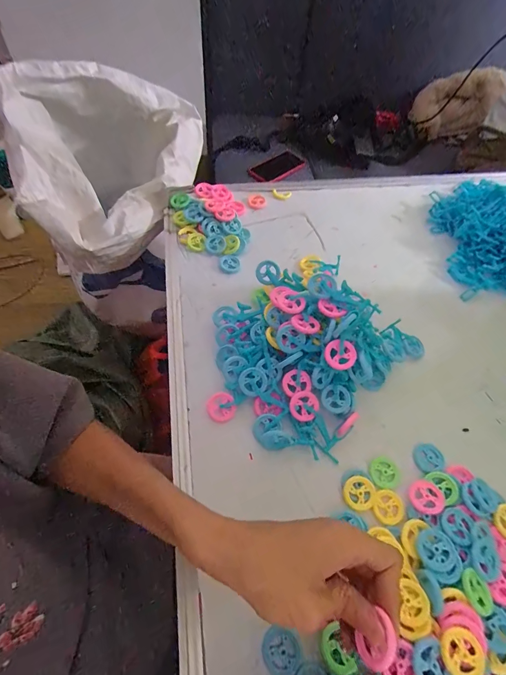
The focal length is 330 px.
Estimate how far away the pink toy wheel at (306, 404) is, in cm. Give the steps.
Edges: (304, 390), (304, 422)
Actual size ≈ 3.3 cm
Size in pixels = 422 - 390 = 32 px
Depth = focal length × actual size / size in pixels = 330 × 3.3 / 32 = 34.0 cm
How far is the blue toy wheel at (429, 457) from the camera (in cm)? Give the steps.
Edges: (413, 458), (444, 458)
Actual size ≈ 3.2 cm
Size in pixels = 444 - 413 = 31 px
Depth = focal length × actual size / size in pixels = 330 × 3.2 / 31 = 34.1 cm
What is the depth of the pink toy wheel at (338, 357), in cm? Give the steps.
Edges: (323, 355), (357, 355)
Actual size ≈ 3.2 cm
Size in pixels = 357 - 323 = 34 px
Depth = focal length × actual size / size in pixels = 330 × 3.2 / 34 = 31.1 cm
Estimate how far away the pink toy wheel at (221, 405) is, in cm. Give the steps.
Edges: (221, 391), (221, 423)
Actual size ≈ 3.3 cm
Size in pixels = 423 - 391 = 32 px
Depth = focal length × actual size / size in pixels = 330 × 3.3 / 32 = 34.0 cm
